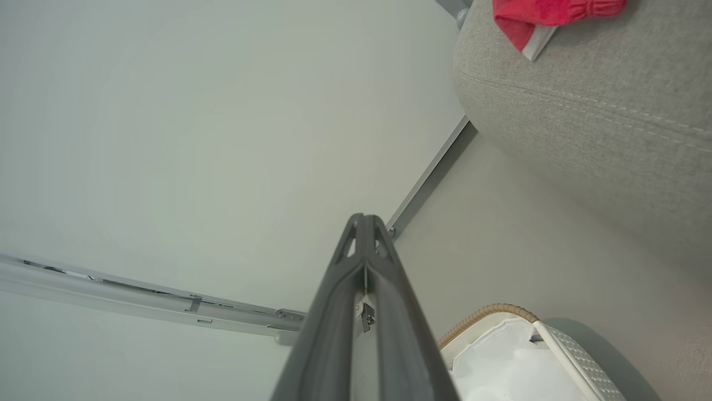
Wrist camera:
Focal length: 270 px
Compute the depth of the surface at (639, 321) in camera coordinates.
Approximately 33.6 cm.
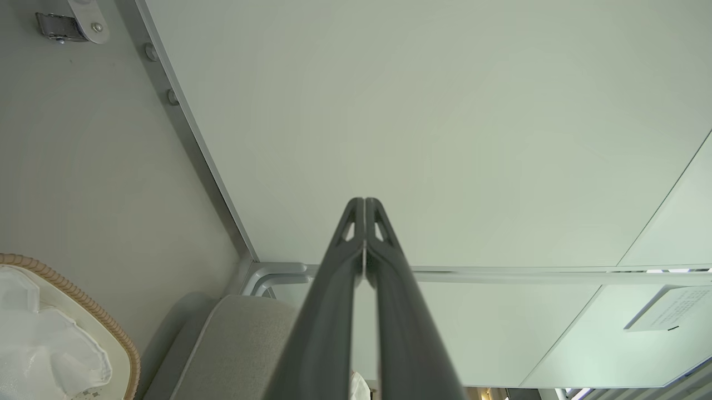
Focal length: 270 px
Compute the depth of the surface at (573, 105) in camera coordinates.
Approximately 52.8 cm.
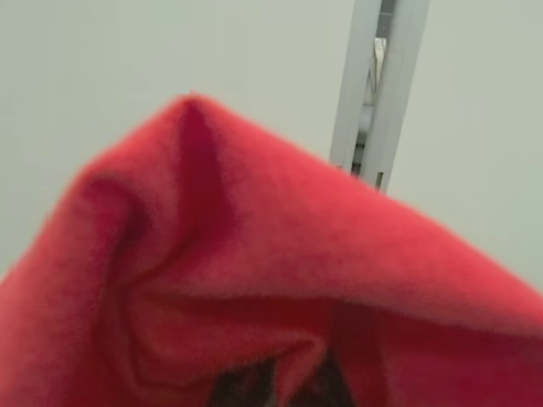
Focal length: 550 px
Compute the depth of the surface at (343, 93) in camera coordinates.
Approximately 66.9 cm.
